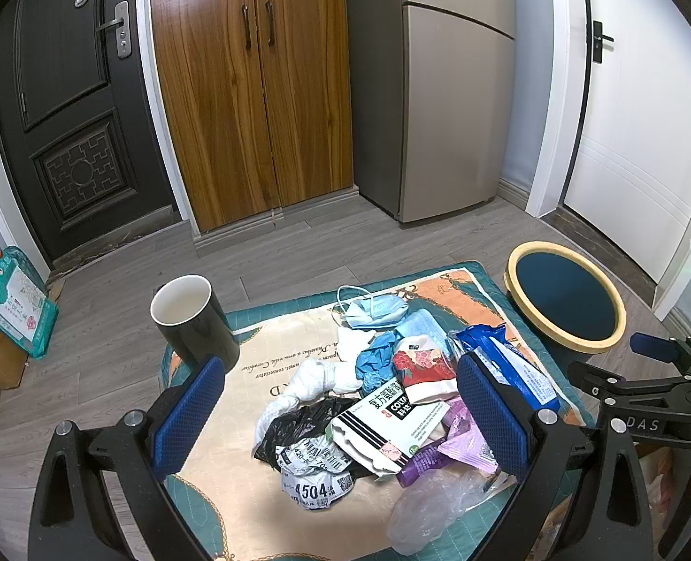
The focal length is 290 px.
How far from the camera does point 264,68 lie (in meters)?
0.65

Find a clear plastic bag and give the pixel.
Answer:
(433, 502)

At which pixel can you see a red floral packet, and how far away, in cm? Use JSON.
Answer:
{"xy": [422, 365], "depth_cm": 29.7}

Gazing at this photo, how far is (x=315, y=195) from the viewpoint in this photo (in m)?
1.02

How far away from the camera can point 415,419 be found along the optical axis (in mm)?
246

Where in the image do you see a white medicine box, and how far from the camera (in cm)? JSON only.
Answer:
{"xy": [387, 421], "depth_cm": 23.2}

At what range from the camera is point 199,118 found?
658 millimetres

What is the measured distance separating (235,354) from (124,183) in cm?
125.6

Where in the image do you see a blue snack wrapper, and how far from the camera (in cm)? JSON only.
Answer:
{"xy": [509, 365], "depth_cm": 29.8}

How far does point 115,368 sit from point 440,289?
83.4cm

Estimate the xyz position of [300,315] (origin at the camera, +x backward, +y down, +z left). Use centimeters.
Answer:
(-41.1, 5.0, 6.4)

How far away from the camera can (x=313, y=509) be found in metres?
0.20

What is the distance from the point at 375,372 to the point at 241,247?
0.79 meters

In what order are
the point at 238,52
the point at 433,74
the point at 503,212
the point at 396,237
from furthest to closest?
1. the point at 503,212
2. the point at 396,237
3. the point at 433,74
4. the point at 238,52

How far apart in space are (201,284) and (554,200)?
58.13 inches

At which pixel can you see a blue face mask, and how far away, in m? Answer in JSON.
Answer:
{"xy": [373, 308], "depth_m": 0.390}

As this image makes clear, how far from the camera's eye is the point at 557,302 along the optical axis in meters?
0.51

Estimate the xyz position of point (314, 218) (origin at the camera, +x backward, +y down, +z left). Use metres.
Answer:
(-1.069, -0.232, 0.115)

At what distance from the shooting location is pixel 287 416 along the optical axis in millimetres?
262

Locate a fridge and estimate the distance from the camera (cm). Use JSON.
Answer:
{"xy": [442, 88], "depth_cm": 70.1}

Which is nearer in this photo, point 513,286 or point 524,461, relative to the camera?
point 524,461

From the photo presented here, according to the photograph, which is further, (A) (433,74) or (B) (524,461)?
(A) (433,74)

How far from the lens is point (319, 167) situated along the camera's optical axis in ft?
3.13
